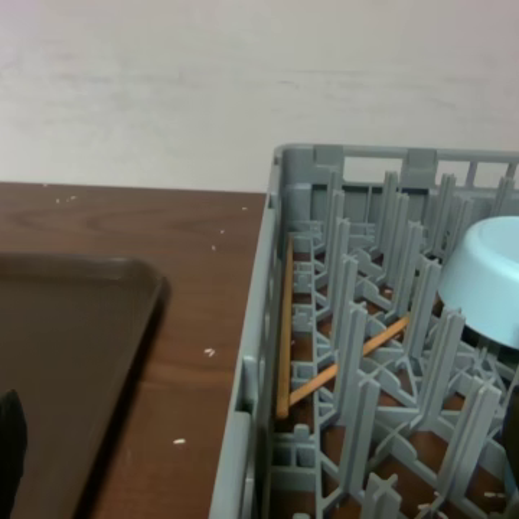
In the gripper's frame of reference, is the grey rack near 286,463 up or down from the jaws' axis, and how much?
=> Down: 14.2 centimetres.
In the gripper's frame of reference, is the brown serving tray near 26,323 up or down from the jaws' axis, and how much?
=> Down: 13.5 centimetres.
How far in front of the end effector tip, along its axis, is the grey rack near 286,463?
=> 11.8 centimetres.
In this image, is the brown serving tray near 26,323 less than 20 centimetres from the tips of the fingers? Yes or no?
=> No.
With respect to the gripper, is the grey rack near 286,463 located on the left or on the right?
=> Right.
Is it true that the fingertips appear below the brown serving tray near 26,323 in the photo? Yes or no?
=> Yes.
